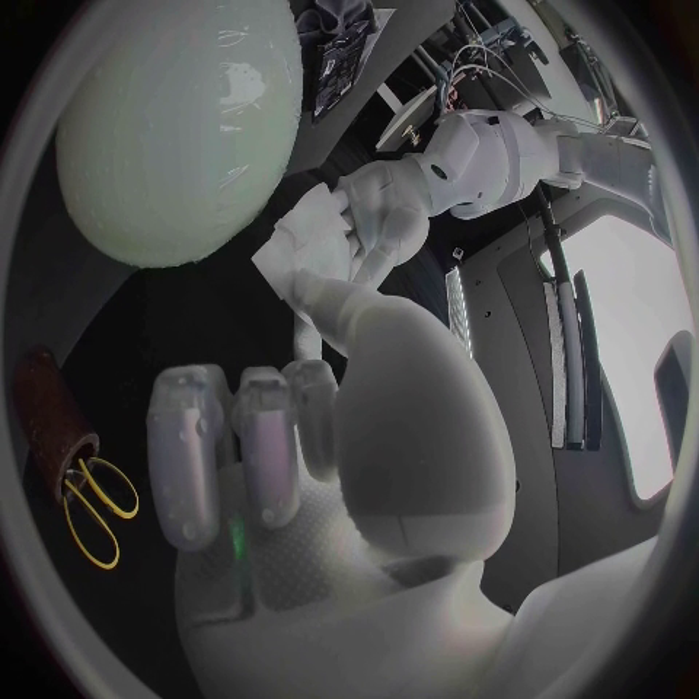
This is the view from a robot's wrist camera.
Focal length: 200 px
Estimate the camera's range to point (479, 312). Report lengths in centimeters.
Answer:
I'd say 194.8 centimeters.
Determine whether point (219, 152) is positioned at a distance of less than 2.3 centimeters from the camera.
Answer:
No.
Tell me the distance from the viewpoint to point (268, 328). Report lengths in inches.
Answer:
I'd say 24.0 inches.
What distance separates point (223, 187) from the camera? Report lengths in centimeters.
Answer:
It's 6.6 centimeters away.
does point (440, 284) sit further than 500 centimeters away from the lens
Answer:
No.
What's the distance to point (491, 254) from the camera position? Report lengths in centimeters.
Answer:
Around 226.4 centimeters.
